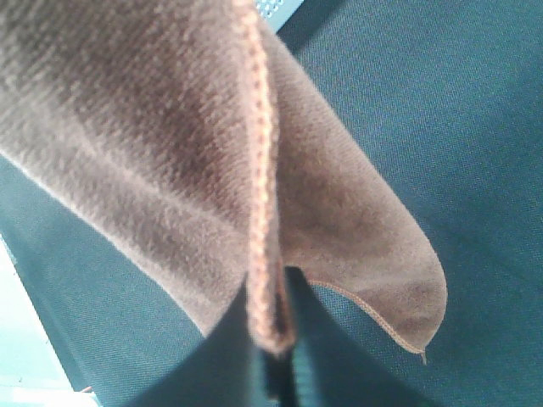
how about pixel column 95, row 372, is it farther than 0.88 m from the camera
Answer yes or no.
no
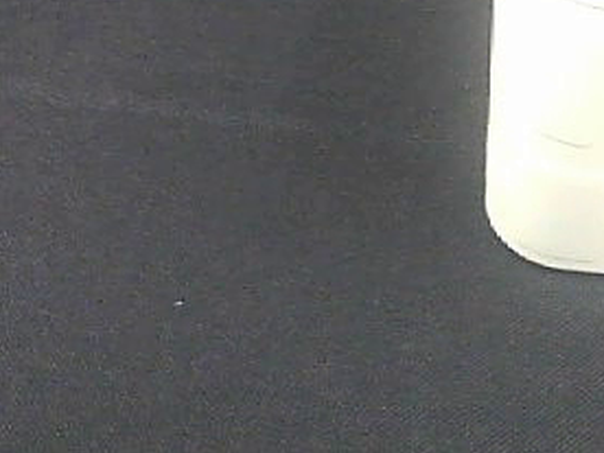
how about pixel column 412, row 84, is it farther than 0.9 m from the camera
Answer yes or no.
no
